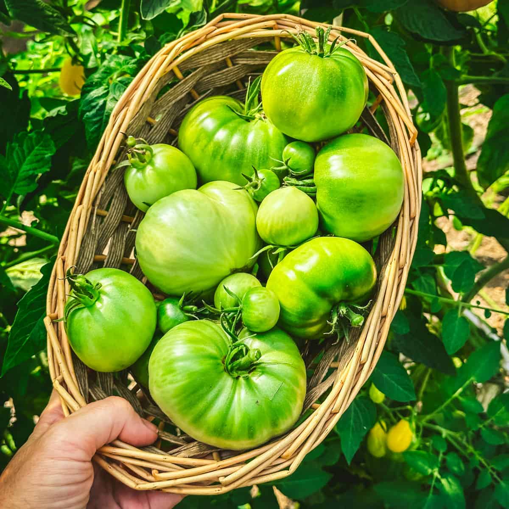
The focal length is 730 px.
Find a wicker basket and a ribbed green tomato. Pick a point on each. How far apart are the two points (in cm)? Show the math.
Wicker basket: pixel (115, 245), depth ≈ 51.6 cm
Ribbed green tomato: pixel (228, 384), depth ≈ 42.9 cm
Gap in the image plane ≈ 11.6 cm
Depth gap = 51.6 − 42.9 = 8.7 cm
Total distance = √(gap in the image plane² + depth gap²) = √(11.6² + 8.7²) = 14.5 cm
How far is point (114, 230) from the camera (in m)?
0.515
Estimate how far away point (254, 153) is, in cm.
50.3
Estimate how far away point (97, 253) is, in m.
0.504
